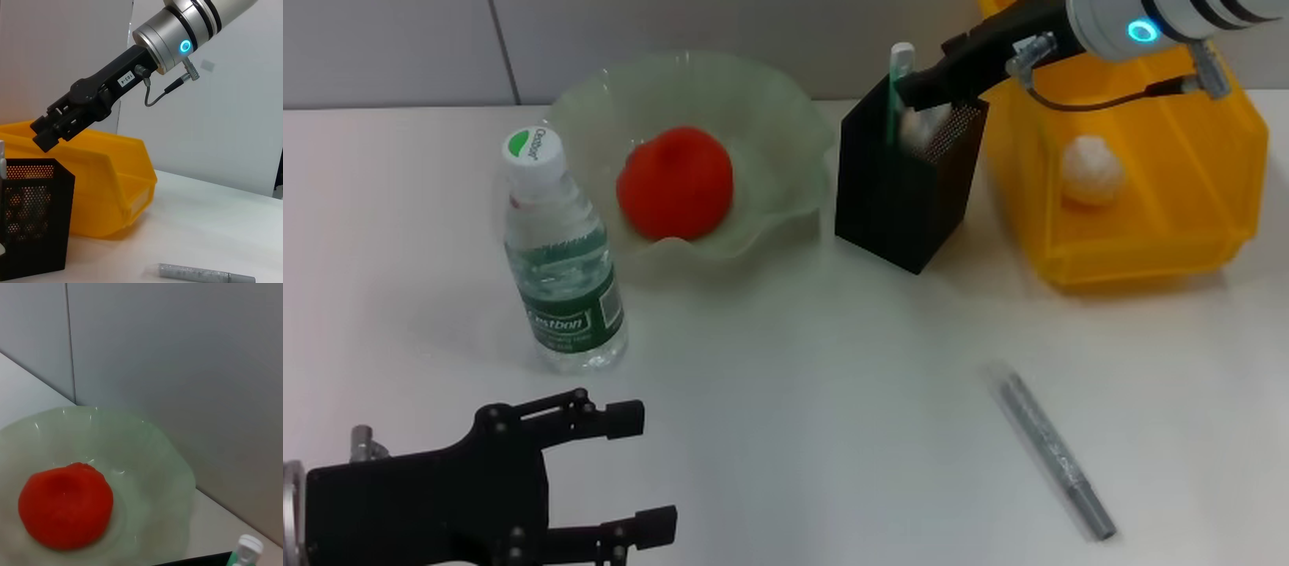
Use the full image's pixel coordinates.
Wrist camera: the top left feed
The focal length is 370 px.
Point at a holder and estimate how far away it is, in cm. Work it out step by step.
Pixel: (30, 214)
Edges: (32, 158), (32, 275)
Apparent size = 275 - 158 = 117 px
Physical size: about 12.9 cm
Depth = focal length * physical size / apparent size = 370 * 12.9 / 117 = 40.8 cm
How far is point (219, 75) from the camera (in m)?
0.854
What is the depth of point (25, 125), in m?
0.580
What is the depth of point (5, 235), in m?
0.369
